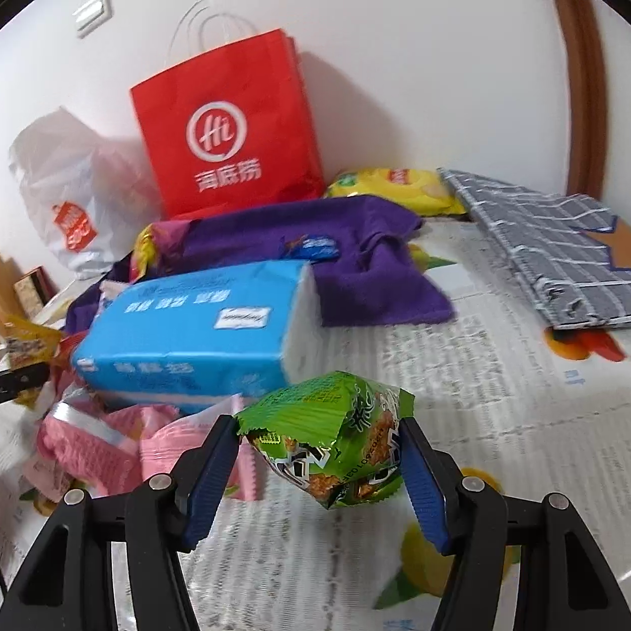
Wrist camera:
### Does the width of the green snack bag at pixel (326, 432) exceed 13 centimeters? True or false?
False.

